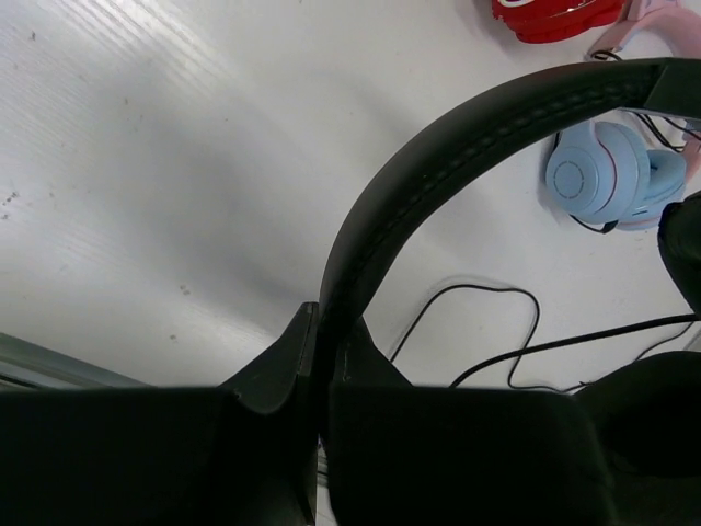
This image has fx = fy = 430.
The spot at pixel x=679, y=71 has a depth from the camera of 9.1 centimeters.
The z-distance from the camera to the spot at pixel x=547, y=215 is 43.9 centimeters.
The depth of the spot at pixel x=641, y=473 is 14.5 centimeters.
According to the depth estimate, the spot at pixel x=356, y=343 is 10.6 centimeters from the camera.
